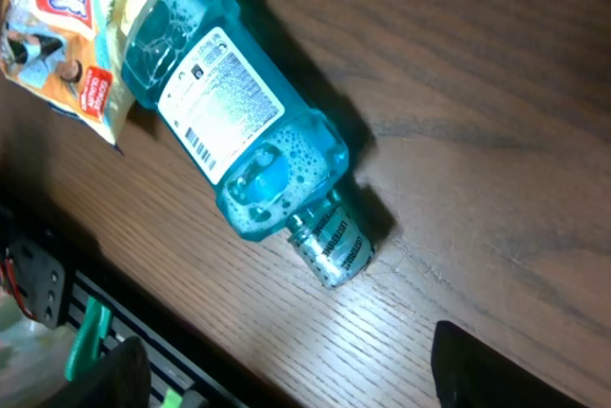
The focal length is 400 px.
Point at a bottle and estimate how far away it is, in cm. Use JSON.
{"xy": [265, 146], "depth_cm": 18.5}
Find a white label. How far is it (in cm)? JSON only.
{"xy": [218, 105], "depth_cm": 19.4}
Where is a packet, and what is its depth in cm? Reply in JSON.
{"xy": [64, 36], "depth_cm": 24.7}
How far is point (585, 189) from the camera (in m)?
0.163
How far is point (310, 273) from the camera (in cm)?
23.2
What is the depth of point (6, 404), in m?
1.374
